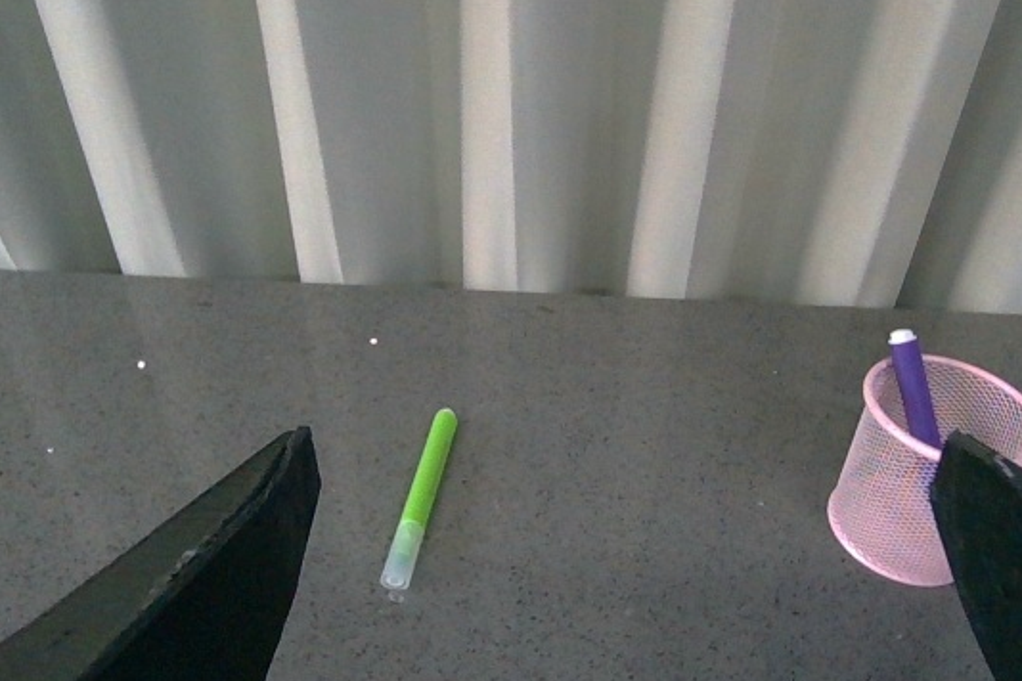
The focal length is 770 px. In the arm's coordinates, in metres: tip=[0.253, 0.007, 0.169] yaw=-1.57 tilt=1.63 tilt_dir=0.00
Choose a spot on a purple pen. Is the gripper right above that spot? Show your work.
Purple pen: pixel (904, 347)
Going straight down, the gripper lands: below the picture
Offset right in the picture ≈ 0.191 m
Offset up in the picture ≈ 0.278 m
Picture right, in the arm's axes = (cos(yaw), sin(yaw)) = (cos(-1.57), sin(-1.57)) = (0.001, -1.000)
Picture up, in the arm's axes = (-sin(yaw), cos(yaw)) = (1.000, 0.001)
Move = offset right · picture right + offset up · picture up = 0.191 · (0.001, -1.000) + 0.278 · (1.000, 0.001) = (0.278, -0.191) m
Goal = tip + move = (0.253, 0.007) + (0.278, -0.191) = (0.531, -0.184) m
Distance to move = √(0.278² + (-0.191)²) = 0.337 m
Lined up (within 0.02 m)? 0.337 ≥ 0.02, so no
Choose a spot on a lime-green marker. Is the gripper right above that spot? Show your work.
Lime-green marker: pixel (402, 557)
Going straight down, the gripper lands: below the picture
Offset right in the picture ≈ -0.079 m
Offset up in the picture ≈ 0.223 m
Picture right, in the arm's axes = (cos(yaw), sin(yaw)) = (cos(-1.57), sin(-1.57)) = (0.001, -1.000)
Picture up, in the arm's axes = (-sin(yaw), cos(yaw)) = (1.000, 0.001)
Move = offset right · picture right + offset up · picture up = -0.079 · (0.001, -1.000) + 0.223 · (1.000, 0.001) = (0.223, 0.079) m
Goal = tip + move = (0.253, 0.007) + (0.223, 0.079) = (0.476, 0.086) m
Distance to move = √(0.223² + 0.079²) = 0.237 m
Lined up (within 0.02 m)? 0.237 ≥ 0.02, so no
